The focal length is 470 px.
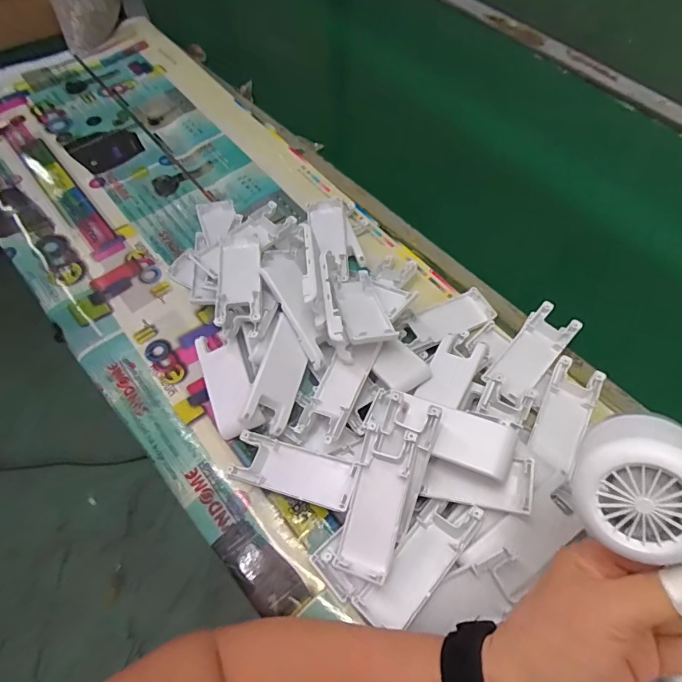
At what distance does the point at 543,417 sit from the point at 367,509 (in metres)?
0.17

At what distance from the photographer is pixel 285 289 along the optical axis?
0.42m

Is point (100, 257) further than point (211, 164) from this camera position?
No

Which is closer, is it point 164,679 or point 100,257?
point 164,679

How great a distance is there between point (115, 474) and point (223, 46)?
105.0 centimetres

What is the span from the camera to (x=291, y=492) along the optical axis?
0.37 m

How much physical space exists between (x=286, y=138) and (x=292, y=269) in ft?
0.81

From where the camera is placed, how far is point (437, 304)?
0.47 meters

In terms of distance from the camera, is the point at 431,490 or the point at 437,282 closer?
the point at 431,490

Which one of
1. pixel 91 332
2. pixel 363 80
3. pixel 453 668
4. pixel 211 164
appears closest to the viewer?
pixel 453 668

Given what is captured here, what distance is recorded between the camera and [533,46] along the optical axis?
722mm

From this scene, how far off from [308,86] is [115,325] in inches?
37.43

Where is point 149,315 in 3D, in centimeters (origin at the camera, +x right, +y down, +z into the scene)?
(-18.7, -2.5, 46.0)

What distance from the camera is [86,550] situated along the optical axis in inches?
39.48

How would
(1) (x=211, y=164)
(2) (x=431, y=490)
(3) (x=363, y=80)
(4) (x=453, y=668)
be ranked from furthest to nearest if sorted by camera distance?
(3) (x=363, y=80) → (1) (x=211, y=164) → (2) (x=431, y=490) → (4) (x=453, y=668)

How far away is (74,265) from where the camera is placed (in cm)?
49.7

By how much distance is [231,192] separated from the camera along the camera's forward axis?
553 millimetres

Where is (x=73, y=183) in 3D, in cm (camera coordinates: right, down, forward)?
(-31.4, -18.5, 55.2)

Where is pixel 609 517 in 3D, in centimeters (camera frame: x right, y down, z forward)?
(12.4, 8.2, 21.8)

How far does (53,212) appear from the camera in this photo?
533 mm

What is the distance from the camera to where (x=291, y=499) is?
0.38 meters

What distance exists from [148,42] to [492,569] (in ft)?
2.65

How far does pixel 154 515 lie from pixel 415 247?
94.1 centimetres
